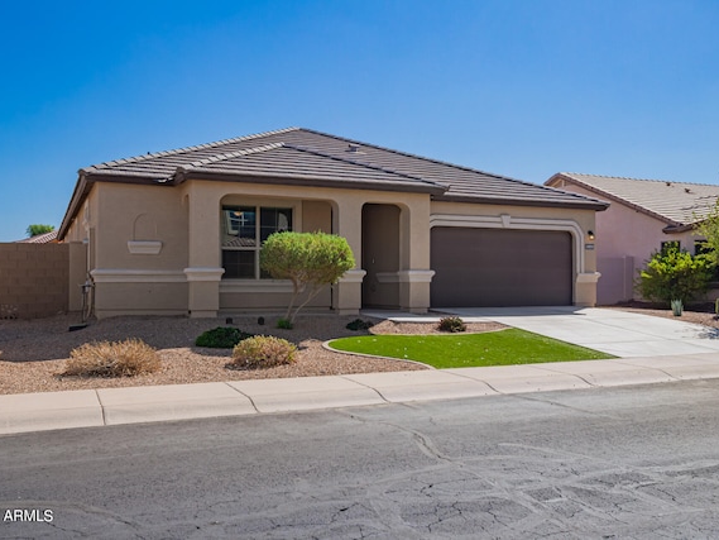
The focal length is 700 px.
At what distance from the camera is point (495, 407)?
9149mm

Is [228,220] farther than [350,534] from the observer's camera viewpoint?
Yes

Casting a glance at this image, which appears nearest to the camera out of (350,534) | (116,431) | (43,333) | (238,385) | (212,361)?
(350,534)

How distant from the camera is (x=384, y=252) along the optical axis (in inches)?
799

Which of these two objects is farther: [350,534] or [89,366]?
[89,366]

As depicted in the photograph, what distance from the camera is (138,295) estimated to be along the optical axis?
56.5ft

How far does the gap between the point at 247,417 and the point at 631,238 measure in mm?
23957

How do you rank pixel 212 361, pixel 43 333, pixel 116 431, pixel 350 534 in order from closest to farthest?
1. pixel 350 534
2. pixel 116 431
3. pixel 212 361
4. pixel 43 333

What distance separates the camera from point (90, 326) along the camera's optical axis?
52.0 feet

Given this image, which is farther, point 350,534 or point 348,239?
point 348,239

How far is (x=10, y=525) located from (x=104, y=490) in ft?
2.75

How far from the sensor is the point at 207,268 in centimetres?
1638

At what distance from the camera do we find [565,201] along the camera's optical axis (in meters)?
21.5

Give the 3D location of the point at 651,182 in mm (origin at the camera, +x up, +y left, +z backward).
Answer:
(4342, -14531, -34869)

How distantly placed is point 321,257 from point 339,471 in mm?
8431

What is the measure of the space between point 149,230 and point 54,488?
12499 mm

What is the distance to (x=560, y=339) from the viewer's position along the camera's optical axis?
15.1 meters

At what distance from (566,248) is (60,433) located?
57.9 feet

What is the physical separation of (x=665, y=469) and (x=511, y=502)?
1.80 metres

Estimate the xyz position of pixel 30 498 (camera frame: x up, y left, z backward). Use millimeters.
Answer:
(-1712, 2459, -5307)

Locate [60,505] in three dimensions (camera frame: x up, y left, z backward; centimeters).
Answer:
(-172, 219, -518)

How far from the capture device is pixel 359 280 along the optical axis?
17.8m

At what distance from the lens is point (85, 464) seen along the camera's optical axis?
6.28m
